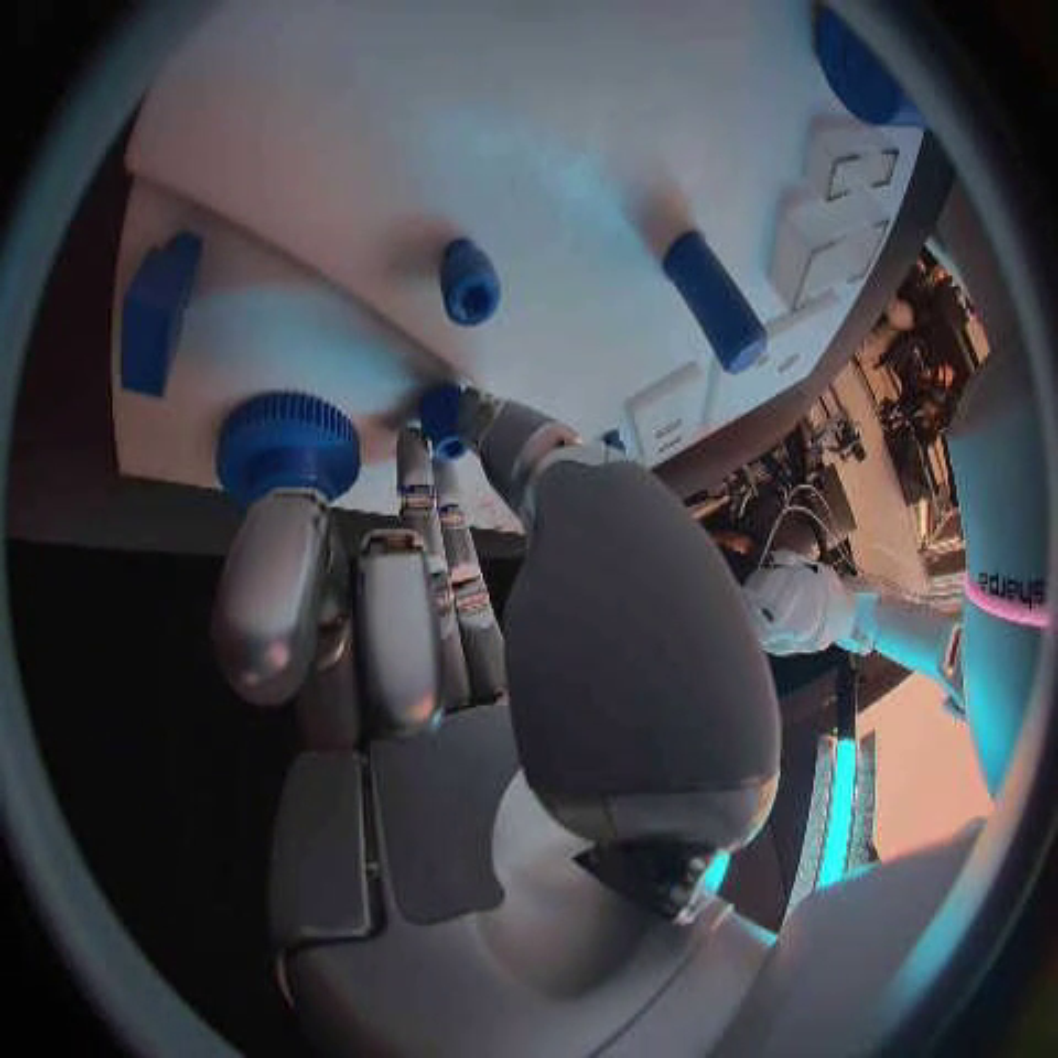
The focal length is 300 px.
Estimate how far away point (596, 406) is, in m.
0.159
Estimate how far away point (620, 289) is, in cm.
8.7
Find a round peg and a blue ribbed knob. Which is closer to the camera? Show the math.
Round peg: at (470, 281), depth ≈ 5.5 cm
Blue ribbed knob: at (289, 448), depth ≈ 8.7 cm
Comparison: 5.5 < 8.7
Closer to the camera: round peg
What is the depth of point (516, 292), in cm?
7.8
